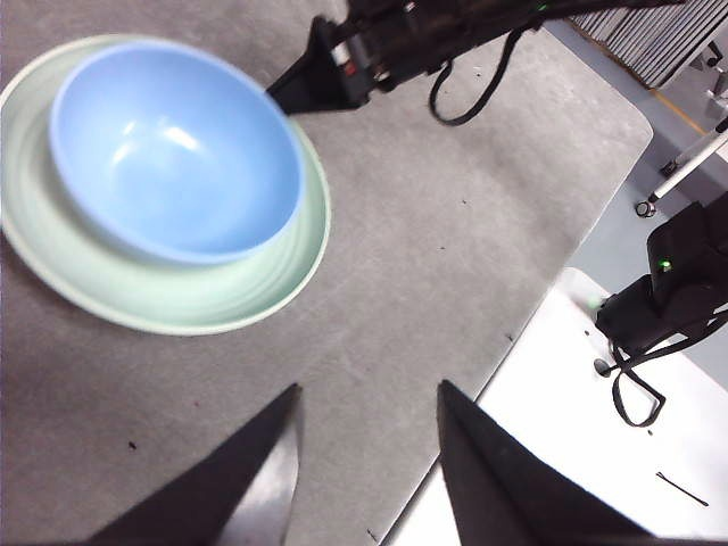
The TCP must translate sideways to align with the blue bowl seen at x=178, y=156, by 13.9 centimetres left.
Right now, the green plate seen at x=138, y=295 is 25.1 centimetres from the gripper tips.
For the fingertips to be even with the blue bowl seen at x=178, y=156, the arm must advance 26.8 centimetres.
